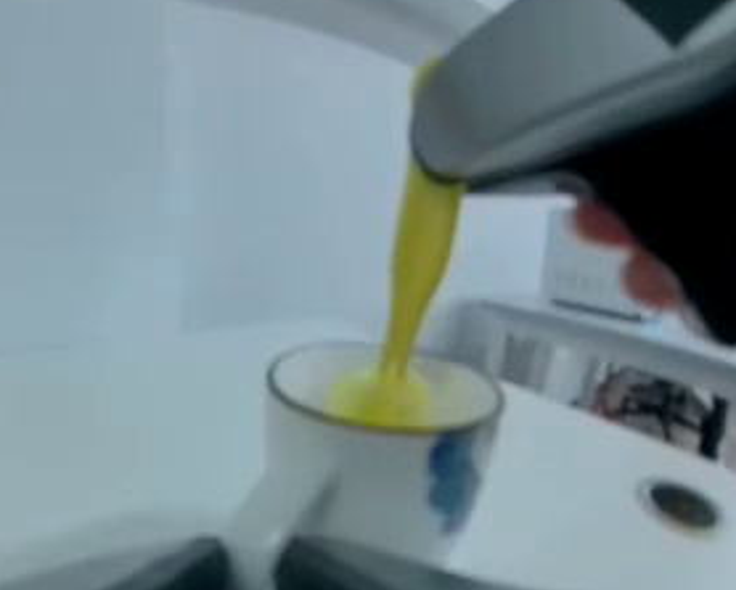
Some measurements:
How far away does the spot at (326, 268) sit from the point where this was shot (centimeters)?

84.2 cm

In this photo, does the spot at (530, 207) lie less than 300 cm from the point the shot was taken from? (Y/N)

Y

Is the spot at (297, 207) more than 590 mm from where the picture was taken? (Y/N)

Y

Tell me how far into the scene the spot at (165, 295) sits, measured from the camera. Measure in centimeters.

45.6 cm

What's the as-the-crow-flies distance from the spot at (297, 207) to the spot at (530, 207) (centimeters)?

98.3 cm

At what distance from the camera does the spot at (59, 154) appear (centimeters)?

34.7 cm

